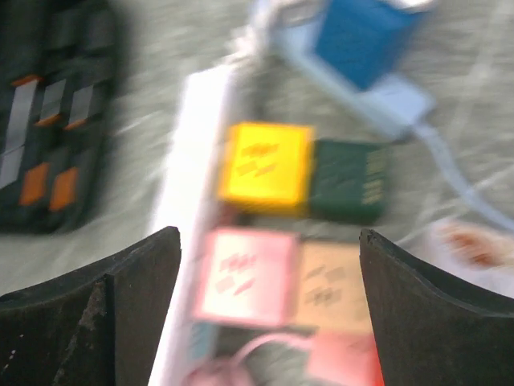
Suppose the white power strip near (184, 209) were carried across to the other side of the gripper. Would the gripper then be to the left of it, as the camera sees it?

yes

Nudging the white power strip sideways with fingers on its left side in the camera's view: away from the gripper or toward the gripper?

toward the gripper

